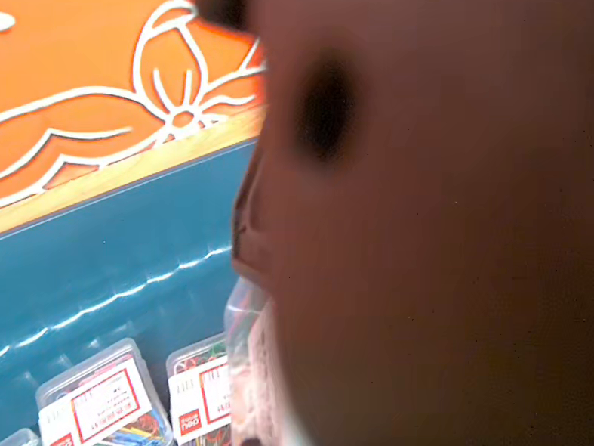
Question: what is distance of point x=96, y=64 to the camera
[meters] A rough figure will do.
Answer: 0.47

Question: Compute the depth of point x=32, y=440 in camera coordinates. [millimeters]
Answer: 264

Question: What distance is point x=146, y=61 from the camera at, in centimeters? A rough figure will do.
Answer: 49

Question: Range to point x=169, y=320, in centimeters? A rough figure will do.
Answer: 33

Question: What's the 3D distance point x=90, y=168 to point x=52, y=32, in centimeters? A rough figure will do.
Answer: 12

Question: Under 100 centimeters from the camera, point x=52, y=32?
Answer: Yes

